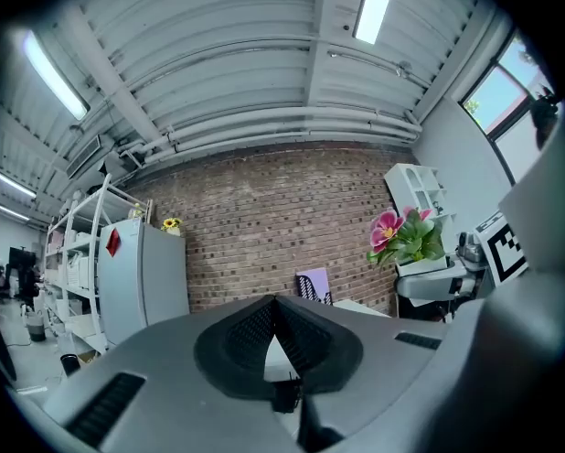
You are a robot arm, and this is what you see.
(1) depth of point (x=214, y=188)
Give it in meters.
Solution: 1.358 meters
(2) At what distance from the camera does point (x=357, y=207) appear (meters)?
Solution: 1.377 meters
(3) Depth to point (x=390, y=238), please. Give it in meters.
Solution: 0.165 meters
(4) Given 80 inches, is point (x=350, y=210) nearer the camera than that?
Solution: yep
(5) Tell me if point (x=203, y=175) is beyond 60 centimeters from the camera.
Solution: yep
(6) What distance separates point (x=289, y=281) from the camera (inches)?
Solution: 45.2 inches
